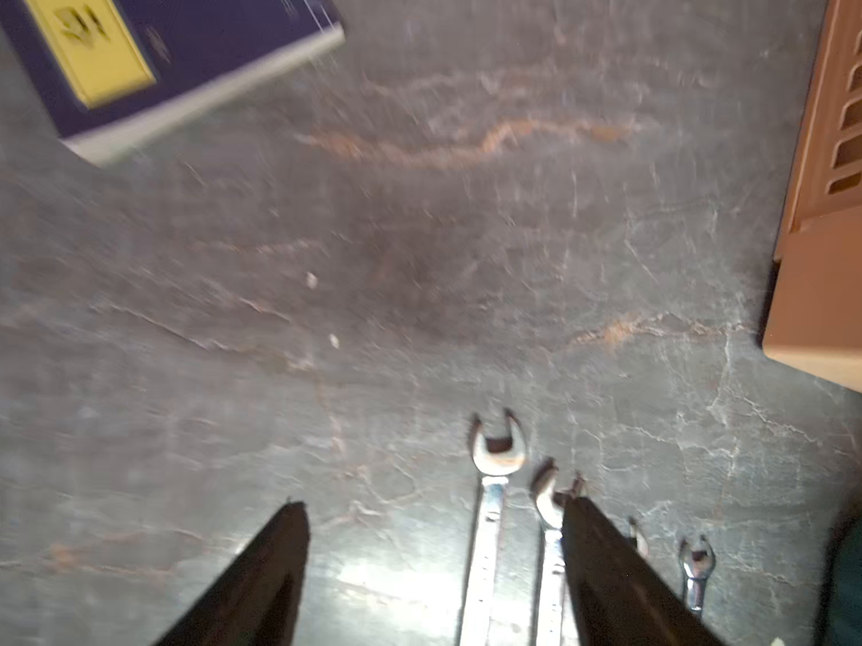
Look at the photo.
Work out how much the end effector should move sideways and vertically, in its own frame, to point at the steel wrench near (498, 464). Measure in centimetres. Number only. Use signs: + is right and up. (3.0, -6.3)
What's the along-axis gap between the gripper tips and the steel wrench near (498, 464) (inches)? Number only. 2.8
